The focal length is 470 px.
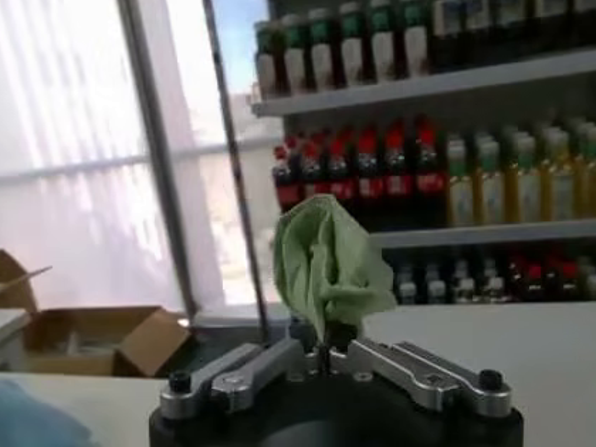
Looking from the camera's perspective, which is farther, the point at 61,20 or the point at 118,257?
the point at 118,257

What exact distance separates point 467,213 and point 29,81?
1963 mm

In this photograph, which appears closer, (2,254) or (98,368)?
(98,368)

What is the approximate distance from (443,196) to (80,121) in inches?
65.23

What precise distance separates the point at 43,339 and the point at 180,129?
1.236 meters

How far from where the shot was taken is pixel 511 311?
23.61 inches

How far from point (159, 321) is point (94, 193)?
0.666 meters

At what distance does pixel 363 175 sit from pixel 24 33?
5.733 feet

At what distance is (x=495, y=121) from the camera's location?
133.7 centimetres

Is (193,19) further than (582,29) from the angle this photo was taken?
Yes

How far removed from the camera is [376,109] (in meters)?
1.405

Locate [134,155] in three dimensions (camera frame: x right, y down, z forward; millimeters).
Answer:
(-723, -300, 2047)

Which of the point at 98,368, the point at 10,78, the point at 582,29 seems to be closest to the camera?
the point at 582,29

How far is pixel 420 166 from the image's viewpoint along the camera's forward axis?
112.1cm

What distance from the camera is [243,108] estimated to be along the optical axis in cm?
172.9

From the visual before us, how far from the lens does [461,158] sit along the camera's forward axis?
110.0 centimetres

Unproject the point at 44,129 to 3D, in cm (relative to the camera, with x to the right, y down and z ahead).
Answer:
(-116.0, -42.8, 210.9)

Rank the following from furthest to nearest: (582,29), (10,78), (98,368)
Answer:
(10,78) → (98,368) → (582,29)

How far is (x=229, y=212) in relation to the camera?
6.566ft

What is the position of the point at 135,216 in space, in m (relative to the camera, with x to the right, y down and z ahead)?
(-0.745, -0.033, 2.133)

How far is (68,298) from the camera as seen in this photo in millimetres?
2347

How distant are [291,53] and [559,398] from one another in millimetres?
958

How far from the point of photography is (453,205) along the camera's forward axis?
112.4cm
